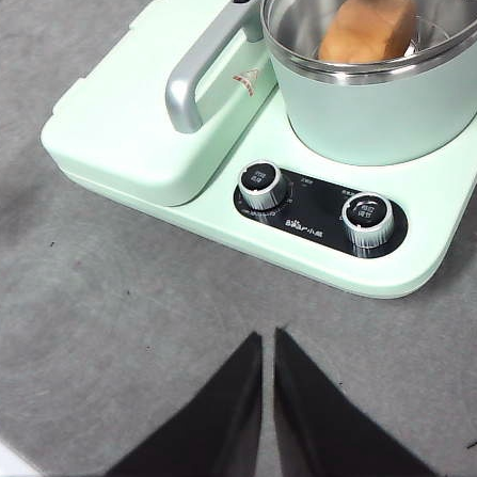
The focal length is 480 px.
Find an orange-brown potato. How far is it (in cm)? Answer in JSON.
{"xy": [367, 28], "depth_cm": 31.2}
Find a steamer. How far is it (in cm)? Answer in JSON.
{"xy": [384, 95], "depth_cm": 30.0}
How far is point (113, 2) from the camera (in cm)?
69.9
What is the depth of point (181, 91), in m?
0.357
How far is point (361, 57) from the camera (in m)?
0.308
